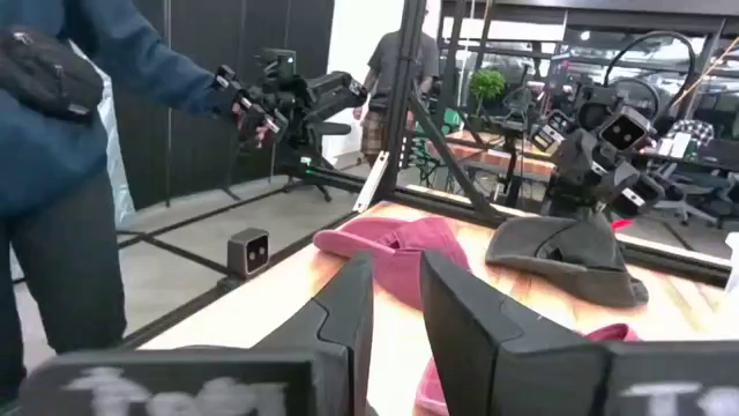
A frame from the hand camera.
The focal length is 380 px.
Q1. Find the distance between pixel 374,369 and the camera. Give it in cm. Answer in JSON.
A1. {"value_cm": 34}

Q2. Tell me whether pixel 334,260 is closer to the camera than pixel 357,335. Answer in JSON.
A2. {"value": false}

Q3. From where this photo was taken, how far away is pixel 270,262 in cm? Answer in JSON.
A3. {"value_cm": 50}

Q4. Which sits in front relative to the camera, pixel 411,209 or pixel 401,231? Answer in JSON.
A4. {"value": "pixel 401,231"}

Q5. How far off is pixel 579,273 from whoever took this picture in cm? Answer in JSON.
A5. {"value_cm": 51}

